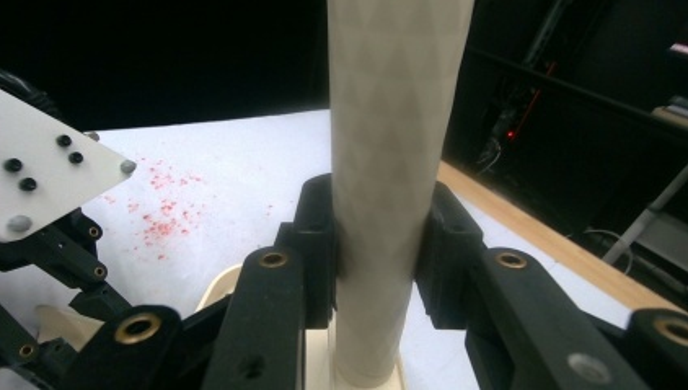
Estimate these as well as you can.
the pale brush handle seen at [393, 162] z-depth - 7.1 cm
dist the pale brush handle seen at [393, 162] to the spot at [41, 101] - 14.5 cm
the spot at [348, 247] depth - 8.7 cm
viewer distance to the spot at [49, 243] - 17.1 cm
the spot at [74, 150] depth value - 13.3 cm
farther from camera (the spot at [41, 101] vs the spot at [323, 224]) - the spot at [41, 101]
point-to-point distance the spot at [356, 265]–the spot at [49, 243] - 16.8 cm
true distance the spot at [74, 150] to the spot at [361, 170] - 12.2 cm
